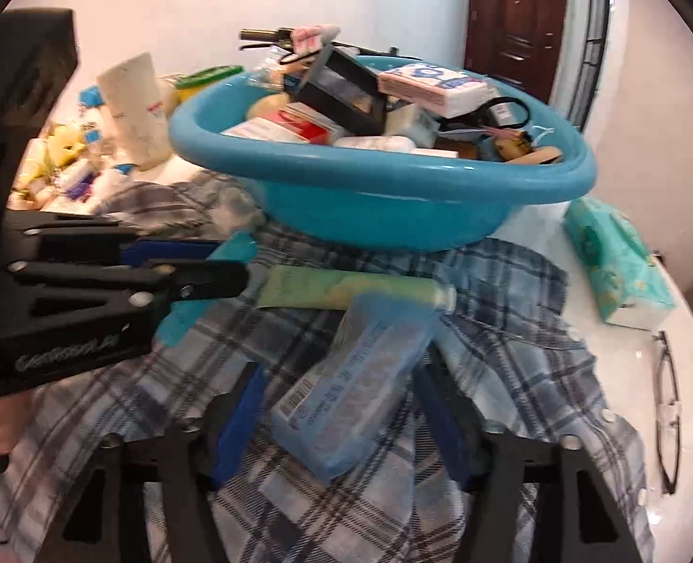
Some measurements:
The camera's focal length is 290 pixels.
The point at 274,123 appears at a camera distance of 0.18 m.
As the crow flies, the point at 94,233 to the point at 326,207 is 0.12 m.
In camera coordinates, the point at 369,529 has a depth of 0.09 m.
The estimated depth of the point at 452,122 from the camera is 0.19 m.
In camera coordinates, the point at 154,290 has a depth of 0.09 m.
